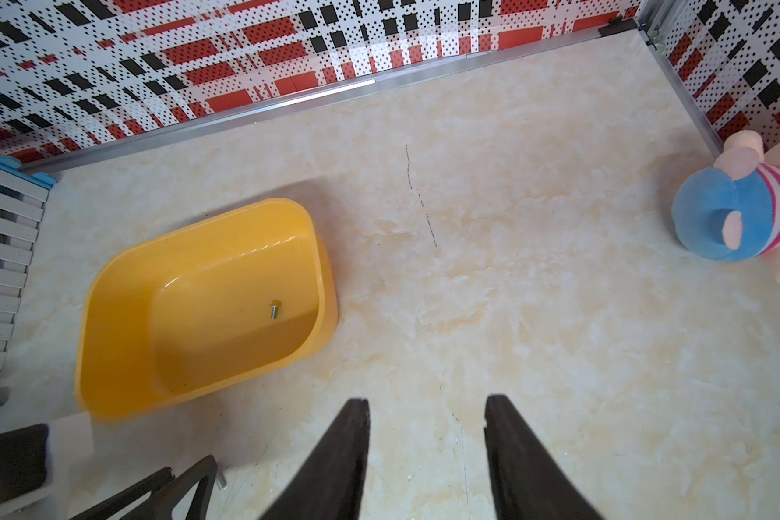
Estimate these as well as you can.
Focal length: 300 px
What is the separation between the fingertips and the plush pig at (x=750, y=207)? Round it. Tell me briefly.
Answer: Close to 33 cm.
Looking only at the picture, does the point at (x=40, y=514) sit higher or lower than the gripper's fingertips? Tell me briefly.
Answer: The point at (x=40, y=514) is lower in the picture.
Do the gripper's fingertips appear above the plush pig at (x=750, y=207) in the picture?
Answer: No.
